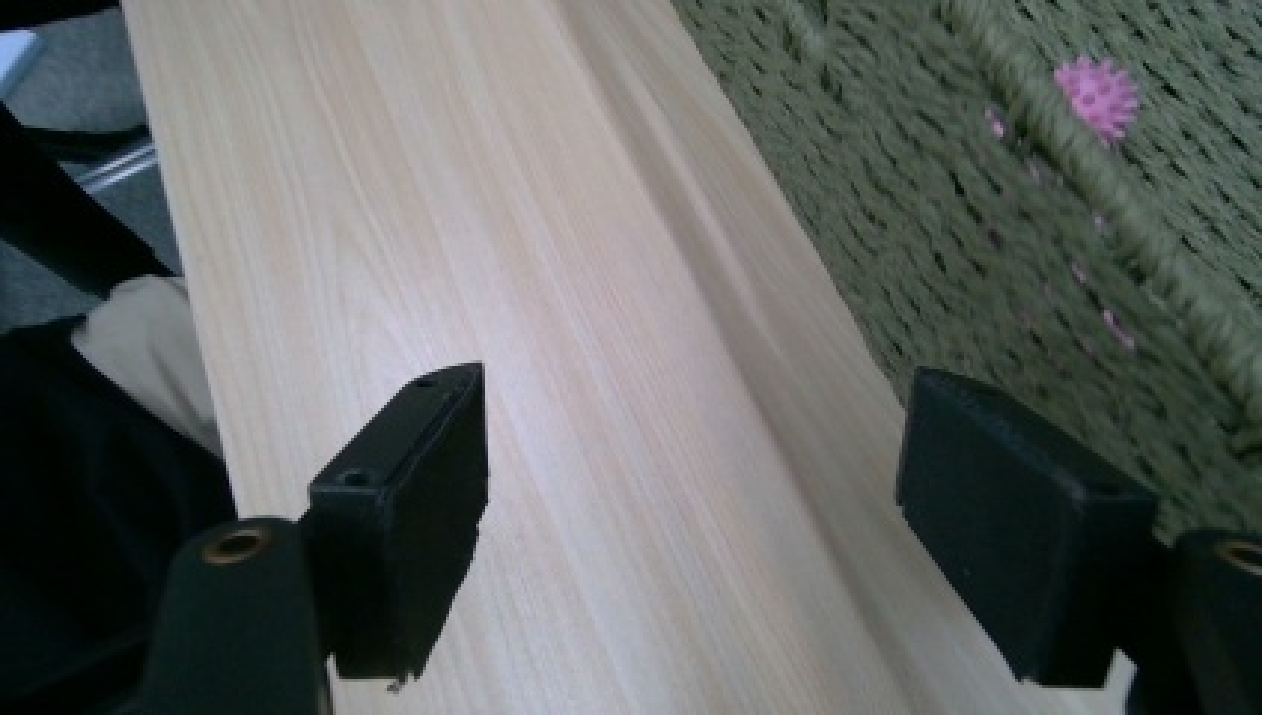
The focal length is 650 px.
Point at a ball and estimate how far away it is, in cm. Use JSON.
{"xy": [1096, 90], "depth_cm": 19.5}
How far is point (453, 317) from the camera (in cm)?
24.5
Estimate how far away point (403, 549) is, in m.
0.070
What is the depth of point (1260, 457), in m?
0.090
